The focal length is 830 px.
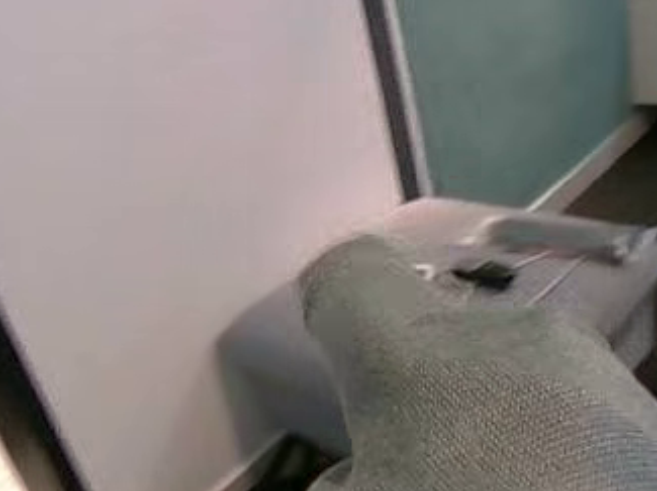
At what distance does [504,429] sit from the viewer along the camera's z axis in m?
0.080

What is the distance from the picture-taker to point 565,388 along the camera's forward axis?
84 mm

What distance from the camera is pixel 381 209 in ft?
4.556

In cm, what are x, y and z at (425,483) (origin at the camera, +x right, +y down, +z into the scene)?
(0.9, 2.3, 7.8)

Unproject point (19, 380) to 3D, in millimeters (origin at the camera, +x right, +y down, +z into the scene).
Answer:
(-352, 156, 988)

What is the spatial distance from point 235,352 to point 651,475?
111.9 centimetres

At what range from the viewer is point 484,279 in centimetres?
108.4

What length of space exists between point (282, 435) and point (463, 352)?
122.8 centimetres

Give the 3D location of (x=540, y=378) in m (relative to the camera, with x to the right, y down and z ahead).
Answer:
(0.023, 0.014, 0.086)

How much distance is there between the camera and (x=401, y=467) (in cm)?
8.1

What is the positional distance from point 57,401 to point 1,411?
65mm

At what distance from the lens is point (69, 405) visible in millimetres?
1040

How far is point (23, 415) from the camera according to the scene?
1.004 m

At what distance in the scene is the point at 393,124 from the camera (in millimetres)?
1383

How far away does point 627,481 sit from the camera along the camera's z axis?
74 mm
